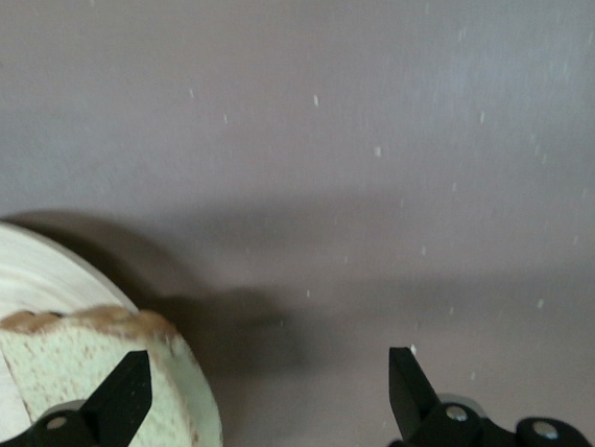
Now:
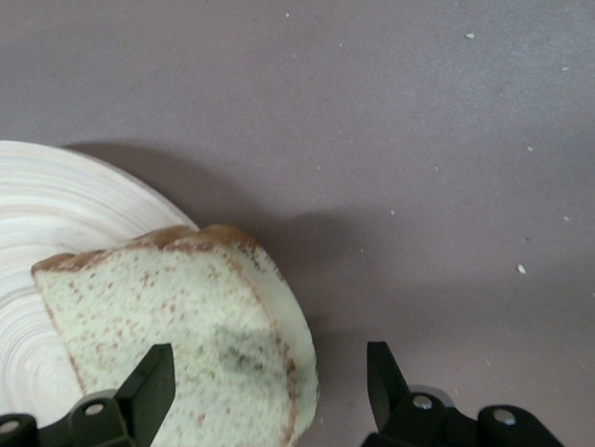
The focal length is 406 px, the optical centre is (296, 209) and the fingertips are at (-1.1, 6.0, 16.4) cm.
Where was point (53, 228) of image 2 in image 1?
[16, 289]
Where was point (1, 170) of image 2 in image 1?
out of view
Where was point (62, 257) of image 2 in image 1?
[21, 316]
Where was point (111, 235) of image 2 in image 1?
[64, 301]
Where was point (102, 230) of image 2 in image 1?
[57, 296]
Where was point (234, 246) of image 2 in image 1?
[155, 336]
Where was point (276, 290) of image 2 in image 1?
[187, 374]
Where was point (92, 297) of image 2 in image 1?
[43, 357]
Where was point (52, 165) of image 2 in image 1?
[12, 242]
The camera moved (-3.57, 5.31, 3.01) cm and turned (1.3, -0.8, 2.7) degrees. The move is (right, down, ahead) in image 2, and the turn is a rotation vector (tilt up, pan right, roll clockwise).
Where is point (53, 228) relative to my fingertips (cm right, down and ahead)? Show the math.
Match in image 1: (16, 289)
Lens distortion: small
With the camera's turn undone = (16, 289) rotated by (-1.3, 0.8, -2.7) degrees = (27, 311)
Disparity in y = 311 - 228 = 83 px
Pixels from centre = 311 - 209 = 102 px
Depth = (focal length * move down - pixels from centre * move ahead) / disparity = (406 * 5.31 - 102 * 3.01) / 83 = (2155.86 - 307.02) / 83 = 1848.84 / 83 = 22.3 cm
Right of the camera ≈ -13.5 cm
Down from the camera ≈ 1.0 cm
From the fingertips = (right, down, depth) - fingertips = (-13.5, 1.0, 22.3) - (-1.1, 6.0, 16.4) = (-12.4, -5.0, 5.9) cm
Between the fingers? no
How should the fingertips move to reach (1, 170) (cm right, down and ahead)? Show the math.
Match in image 1: out of view, so can't triangulate
Depth by eye ≈ 20.9 cm
Right of the camera ≈ -15.4 cm
Down from the camera ≈ -2.0 cm
From the fingertips = (right, down, depth) - fingertips = (-15.4, -2.0, 20.9) - (-1.1, 6.0, 16.4) = (-14.3, -8.0, 4.5) cm
Between the fingers? no
